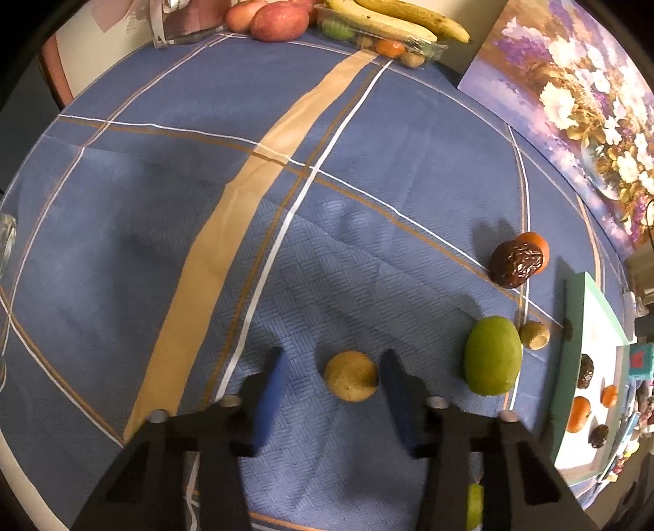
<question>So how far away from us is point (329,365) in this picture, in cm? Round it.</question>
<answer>11 cm</answer>
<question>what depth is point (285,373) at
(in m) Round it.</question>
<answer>0.11 m</answer>
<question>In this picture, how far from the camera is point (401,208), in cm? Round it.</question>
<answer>16 cm</answer>
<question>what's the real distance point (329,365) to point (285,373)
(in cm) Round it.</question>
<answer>2 cm</answer>
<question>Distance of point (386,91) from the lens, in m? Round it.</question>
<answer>0.19 m</answer>
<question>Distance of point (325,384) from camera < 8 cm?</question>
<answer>No</answer>
